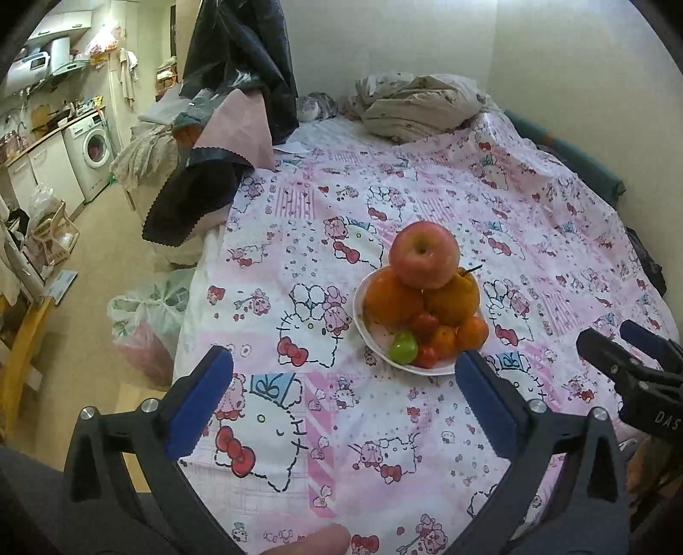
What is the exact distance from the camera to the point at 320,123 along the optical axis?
3.792ft

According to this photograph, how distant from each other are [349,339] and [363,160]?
2.086 ft

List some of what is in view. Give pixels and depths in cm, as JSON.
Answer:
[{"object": "patterned sheet", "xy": [490, 205], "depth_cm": 61.8}]

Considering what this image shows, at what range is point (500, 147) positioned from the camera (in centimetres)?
68.2

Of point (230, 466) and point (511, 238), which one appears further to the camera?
point (511, 238)

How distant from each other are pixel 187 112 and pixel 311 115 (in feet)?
2.999

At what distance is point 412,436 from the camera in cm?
24.3

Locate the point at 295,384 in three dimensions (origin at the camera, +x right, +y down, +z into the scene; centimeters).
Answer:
(-5.3, 12.5, 27.4)

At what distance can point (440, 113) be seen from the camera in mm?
784

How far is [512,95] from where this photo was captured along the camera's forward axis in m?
1.119

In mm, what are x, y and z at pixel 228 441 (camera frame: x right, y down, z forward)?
(-121, 177, 217)

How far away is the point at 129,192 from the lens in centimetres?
60.0

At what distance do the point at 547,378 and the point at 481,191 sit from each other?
561 millimetres

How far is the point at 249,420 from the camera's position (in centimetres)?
23.7

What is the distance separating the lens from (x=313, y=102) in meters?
1.099

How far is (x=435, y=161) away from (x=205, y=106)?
0.730 metres

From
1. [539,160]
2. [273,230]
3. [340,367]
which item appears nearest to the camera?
[340,367]

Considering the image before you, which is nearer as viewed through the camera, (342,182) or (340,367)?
(340,367)
